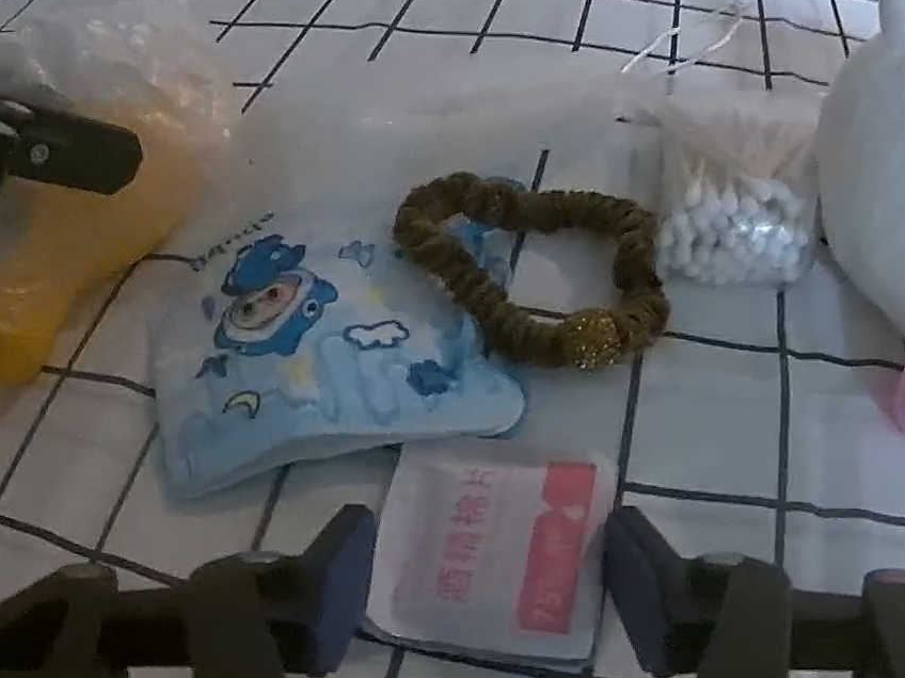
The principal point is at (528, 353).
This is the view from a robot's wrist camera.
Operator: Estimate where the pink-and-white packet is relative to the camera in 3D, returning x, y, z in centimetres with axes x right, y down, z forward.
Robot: [-0.1, 4.0, 16.7]
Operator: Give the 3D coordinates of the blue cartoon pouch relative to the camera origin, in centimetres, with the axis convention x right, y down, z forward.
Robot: [-4.9, 0.0, 19.5]
